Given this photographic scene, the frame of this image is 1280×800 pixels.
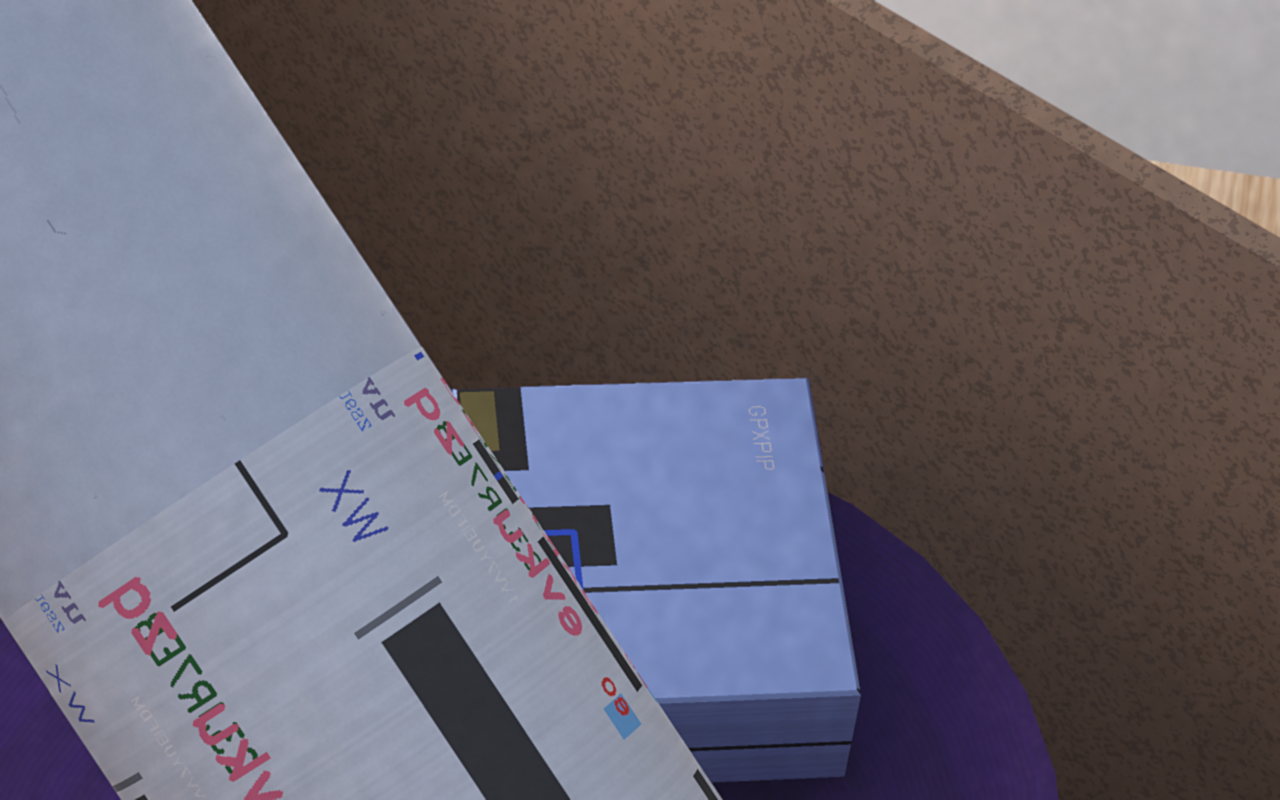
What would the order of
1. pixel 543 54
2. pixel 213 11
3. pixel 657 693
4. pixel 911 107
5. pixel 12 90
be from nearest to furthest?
pixel 12 90 → pixel 657 693 → pixel 911 107 → pixel 543 54 → pixel 213 11

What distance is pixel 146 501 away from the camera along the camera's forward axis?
0.628m

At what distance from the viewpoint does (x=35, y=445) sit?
63.0 centimetres

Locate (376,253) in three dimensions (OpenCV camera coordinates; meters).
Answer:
(-0.069, -0.038, 0.990)

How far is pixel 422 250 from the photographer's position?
3.193 feet

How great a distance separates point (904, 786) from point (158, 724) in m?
0.192

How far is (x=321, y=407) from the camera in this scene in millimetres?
636

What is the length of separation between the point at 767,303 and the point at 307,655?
0.274m

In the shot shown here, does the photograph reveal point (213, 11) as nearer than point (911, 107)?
No

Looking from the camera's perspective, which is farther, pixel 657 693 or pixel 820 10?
pixel 820 10

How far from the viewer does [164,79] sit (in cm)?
64.2

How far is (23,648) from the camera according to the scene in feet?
2.161

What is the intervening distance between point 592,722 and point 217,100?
0.124 metres

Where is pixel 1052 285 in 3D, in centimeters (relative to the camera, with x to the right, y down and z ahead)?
(8.7, -2.4, 80.3)

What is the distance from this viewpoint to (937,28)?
125.4 cm

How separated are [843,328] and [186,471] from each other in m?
0.269

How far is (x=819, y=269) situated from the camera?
85.8cm
